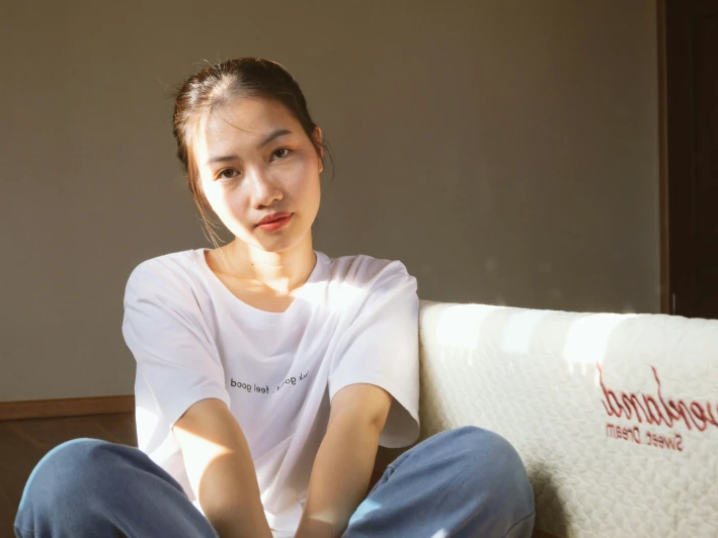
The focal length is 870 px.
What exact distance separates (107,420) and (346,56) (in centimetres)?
169

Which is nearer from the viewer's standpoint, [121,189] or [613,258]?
[121,189]

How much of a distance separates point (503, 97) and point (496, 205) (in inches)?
18.8

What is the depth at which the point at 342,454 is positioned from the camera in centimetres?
105

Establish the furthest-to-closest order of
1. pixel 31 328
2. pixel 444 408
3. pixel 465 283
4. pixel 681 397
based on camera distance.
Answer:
pixel 465 283, pixel 31 328, pixel 444 408, pixel 681 397

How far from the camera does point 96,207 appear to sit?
3243 millimetres

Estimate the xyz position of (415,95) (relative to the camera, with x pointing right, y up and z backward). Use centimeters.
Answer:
(24, 73, -366)

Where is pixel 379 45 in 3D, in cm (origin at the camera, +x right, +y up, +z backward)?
(8, 92, -360)

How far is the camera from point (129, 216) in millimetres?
3277

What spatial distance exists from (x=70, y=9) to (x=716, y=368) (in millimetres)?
2966

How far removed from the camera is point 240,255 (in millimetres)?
1298

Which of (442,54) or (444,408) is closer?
(444,408)

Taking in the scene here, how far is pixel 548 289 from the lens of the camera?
3939 mm

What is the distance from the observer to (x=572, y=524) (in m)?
0.95

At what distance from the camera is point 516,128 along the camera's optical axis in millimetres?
3841

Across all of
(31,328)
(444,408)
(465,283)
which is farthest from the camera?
(465,283)

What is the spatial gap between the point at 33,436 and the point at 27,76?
1.29 meters

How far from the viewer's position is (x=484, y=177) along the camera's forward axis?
3782 millimetres

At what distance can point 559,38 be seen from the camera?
3922mm

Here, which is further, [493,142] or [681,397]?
[493,142]

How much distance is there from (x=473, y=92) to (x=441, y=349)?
108 inches

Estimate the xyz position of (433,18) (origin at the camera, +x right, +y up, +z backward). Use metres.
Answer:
(0.32, 1.06, -3.70)

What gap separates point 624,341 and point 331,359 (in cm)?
44
